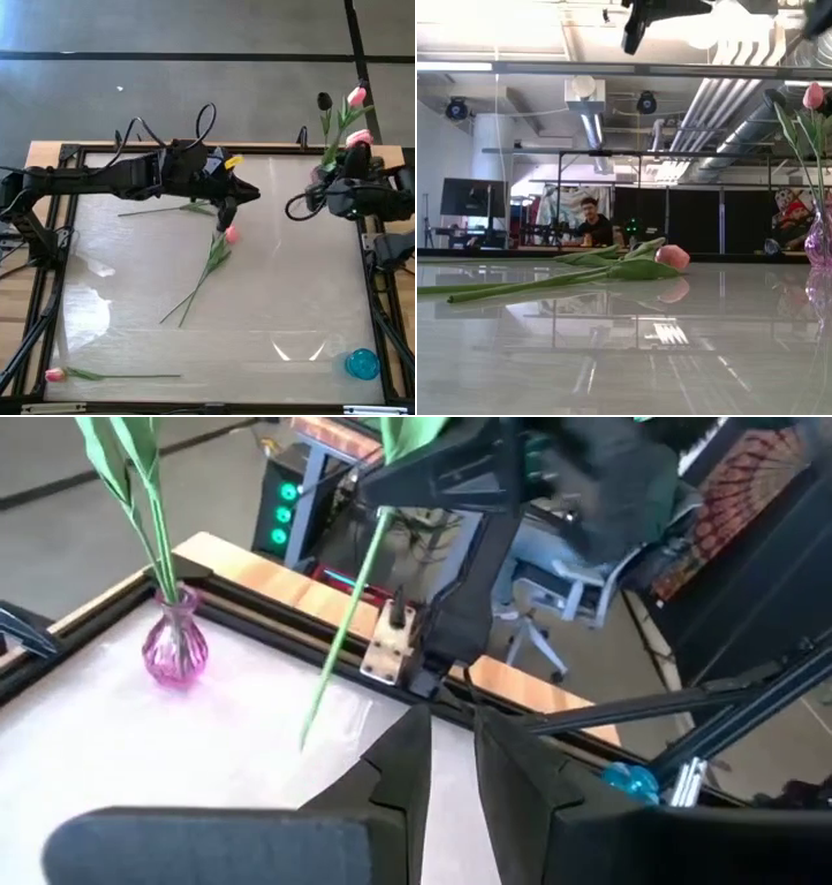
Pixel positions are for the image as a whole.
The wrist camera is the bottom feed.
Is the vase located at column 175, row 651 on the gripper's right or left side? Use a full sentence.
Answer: With respect to the fingers, the vase located at column 175, row 651 is located on the left.
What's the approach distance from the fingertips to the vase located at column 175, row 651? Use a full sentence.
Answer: To be level with the vase located at column 175, row 651, the gripper must still advance 29.7cm.
